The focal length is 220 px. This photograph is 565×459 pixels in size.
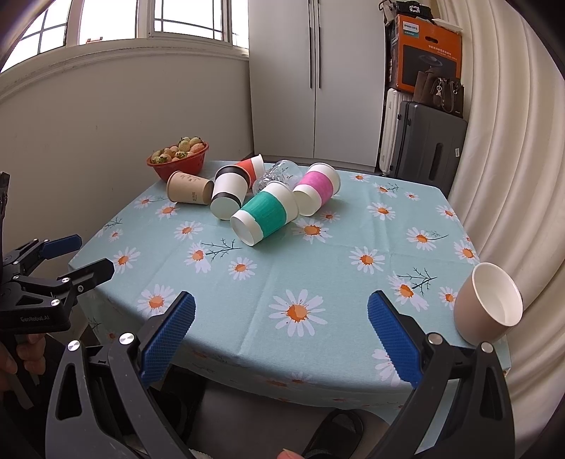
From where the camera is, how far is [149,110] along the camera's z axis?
67.7 centimetres

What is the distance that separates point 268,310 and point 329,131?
5.116ft

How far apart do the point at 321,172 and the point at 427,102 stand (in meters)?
1.011

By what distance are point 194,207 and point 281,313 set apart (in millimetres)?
301

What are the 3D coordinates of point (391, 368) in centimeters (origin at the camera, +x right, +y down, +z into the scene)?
(11.7, 14.0, 17.4)

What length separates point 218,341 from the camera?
0.692 feet

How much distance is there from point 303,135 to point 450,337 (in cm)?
164.0

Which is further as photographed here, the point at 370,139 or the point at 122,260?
the point at 370,139

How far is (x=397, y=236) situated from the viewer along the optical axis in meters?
0.338

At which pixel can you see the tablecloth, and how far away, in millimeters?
(317, 268), 292 millimeters

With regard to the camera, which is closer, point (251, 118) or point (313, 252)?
point (313, 252)

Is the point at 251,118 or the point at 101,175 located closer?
the point at 101,175

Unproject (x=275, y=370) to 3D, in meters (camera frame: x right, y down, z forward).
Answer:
(-0.005, 0.137, 0.189)

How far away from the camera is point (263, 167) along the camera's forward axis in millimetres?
437

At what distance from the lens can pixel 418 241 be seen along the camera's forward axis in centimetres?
32.5

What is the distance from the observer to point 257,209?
30.8cm

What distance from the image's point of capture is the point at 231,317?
9.27 inches

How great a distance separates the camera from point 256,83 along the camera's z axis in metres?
1.366
